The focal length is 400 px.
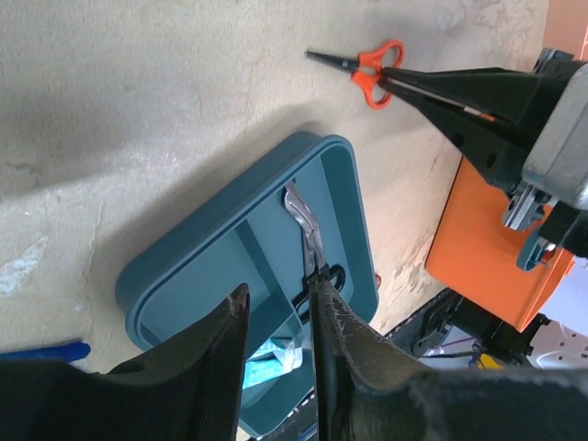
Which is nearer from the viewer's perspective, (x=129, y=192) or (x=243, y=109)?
(x=129, y=192)

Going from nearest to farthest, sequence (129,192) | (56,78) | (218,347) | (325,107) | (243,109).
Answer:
(218,347)
(56,78)
(129,192)
(243,109)
(325,107)

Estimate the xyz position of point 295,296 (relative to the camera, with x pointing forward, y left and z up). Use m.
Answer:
(0.311, -0.001, -0.060)

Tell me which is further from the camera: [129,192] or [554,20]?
[554,20]

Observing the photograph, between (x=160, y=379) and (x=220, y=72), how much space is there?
155 mm

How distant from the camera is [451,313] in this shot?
608 mm

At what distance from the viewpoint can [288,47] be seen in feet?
0.676

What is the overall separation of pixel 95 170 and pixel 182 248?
1.99 inches

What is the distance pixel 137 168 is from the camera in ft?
0.584

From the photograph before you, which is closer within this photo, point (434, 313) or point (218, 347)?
point (218, 347)

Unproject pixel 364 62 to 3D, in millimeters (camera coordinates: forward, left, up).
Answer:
(248, -45, 100)

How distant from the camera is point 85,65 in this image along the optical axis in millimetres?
147

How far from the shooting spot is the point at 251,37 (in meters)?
0.188

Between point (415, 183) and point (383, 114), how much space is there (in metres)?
0.107

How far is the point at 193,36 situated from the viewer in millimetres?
170

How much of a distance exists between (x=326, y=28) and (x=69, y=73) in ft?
0.440

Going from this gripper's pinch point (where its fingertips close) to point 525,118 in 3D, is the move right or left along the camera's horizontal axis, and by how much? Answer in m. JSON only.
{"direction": "right", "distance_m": 0.106}

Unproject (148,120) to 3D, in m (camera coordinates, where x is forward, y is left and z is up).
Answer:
(0.172, 0.063, 0.043)

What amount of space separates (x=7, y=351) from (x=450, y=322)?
1.979 feet

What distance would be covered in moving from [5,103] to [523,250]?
39.3cm

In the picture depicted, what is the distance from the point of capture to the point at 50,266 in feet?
0.559

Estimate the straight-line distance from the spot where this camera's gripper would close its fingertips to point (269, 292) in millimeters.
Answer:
136

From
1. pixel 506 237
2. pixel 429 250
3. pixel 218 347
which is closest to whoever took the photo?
pixel 218 347

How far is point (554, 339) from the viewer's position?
0.502 metres

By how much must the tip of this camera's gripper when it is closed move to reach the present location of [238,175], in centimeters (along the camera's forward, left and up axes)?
(7.2, 2.8, 5.1)

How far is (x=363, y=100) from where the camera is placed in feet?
0.874

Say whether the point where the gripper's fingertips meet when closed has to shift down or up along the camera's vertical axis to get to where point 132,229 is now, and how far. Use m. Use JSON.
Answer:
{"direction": "up", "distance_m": 0.022}
